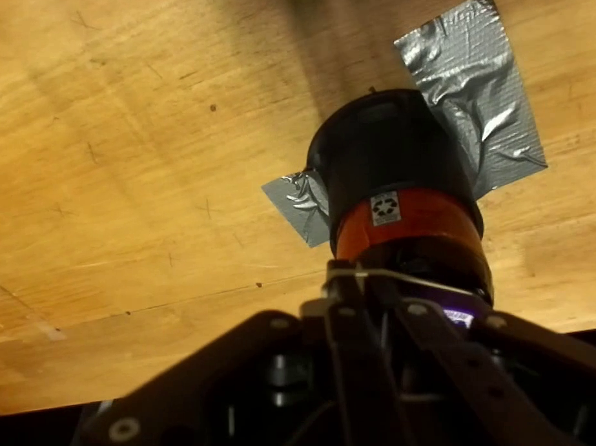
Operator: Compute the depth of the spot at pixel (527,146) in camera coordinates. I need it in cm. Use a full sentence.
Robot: Relative to the camera, the spot at pixel (527,146) sits at a depth of 30.0 cm.
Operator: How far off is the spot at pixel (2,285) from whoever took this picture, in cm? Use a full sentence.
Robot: Along the camera's viewing axis, the spot at pixel (2,285) is 41.6 cm out.
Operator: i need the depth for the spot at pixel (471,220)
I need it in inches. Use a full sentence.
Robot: From the viewpoint of this photo, the spot at pixel (471,220) is 9.4 in away.
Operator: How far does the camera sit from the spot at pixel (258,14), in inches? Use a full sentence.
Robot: From the viewpoint of this photo, the spot at pixel (258,14) is 9.6 in away.
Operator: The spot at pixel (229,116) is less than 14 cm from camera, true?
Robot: no
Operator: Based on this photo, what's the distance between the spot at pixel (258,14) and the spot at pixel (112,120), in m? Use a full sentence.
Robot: The straight-line distance between the spot at pixel (258,14) and the spot at pixel (112,120) is 0.115 m.
